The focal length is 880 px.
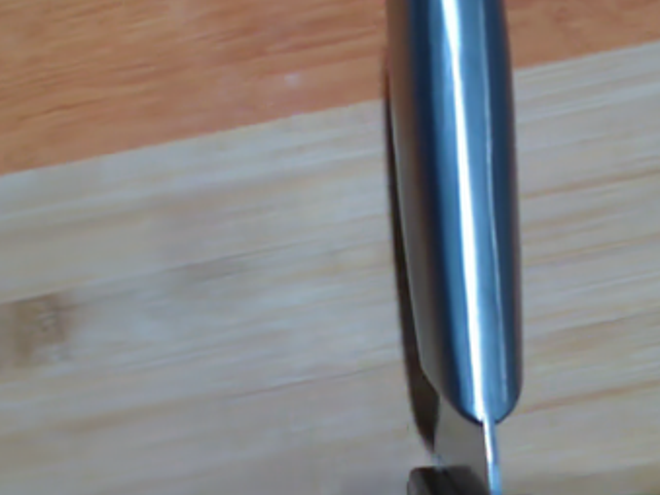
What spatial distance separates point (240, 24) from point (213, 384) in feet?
0.370

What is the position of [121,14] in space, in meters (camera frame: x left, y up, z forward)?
(0.065, 0.072, 0.276)

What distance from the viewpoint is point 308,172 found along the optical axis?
0.816 feet

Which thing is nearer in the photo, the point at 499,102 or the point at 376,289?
the point at 499,102

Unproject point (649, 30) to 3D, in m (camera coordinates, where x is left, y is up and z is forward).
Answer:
(-0.095, 0.065, 0.272)

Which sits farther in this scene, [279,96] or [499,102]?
[279,96]

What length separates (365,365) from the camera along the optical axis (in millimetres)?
238

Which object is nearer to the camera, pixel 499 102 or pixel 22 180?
pixel 499 102

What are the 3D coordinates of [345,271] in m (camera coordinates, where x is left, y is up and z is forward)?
(-0.004, -0.007, 0.243)

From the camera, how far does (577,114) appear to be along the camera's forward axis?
251 mm

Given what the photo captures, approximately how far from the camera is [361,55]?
27.2 cm

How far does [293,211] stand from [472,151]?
0.296 feet

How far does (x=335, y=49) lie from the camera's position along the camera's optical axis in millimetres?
273

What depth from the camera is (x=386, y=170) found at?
247 millimetres

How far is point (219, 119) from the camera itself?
0.879ft

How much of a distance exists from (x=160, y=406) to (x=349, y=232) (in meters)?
0.070

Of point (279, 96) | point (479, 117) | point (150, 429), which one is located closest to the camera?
point (479, 117)

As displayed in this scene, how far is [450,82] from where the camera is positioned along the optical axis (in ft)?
0.540

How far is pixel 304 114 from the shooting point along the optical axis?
253 millimetres

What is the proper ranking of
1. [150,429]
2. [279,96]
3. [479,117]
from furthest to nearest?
[279,96] > [150,429] > [479,117]

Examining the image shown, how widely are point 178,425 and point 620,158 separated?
0.465 ft

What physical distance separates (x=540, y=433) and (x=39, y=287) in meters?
0.142

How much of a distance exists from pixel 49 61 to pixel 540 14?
0.151 meters
